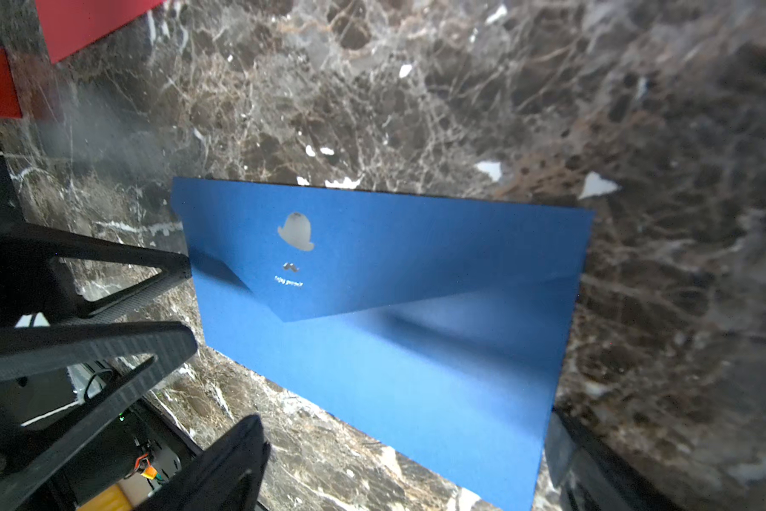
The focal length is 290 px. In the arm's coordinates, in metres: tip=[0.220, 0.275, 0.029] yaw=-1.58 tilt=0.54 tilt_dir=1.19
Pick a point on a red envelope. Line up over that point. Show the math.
Red envelope: pixel (75, 22)
Where the gripper would land: (435, 382)
Gap right in the image ≈ -0.259 m
Gap up in the image ≈ 0.165 m
Image right, in the arm's axes = (cos(yaw), sin(yaw)) = (cos(-1.58), sin(-1.58)) = (-0.009, -1.000)
Image up, in the arm's axes = (-sin(yaw), cos(yaw)) = (1.000, -0.009)
Move = gap right × image right + gap up × image up = -0.259 × (-0.009, -1.000) + 0.165 × (1.000, -0.009) = (0.167, 0.258) m
New position = tip + move = (0.220, 0.275) + (0.167, 0.258) = (0.387, 0.533) m
Length of the move = √(0.167² + 0.258²) = 0.307 m
Lined up before the move (within 0.02 m)? 0.307 ≥ 0.02, so no
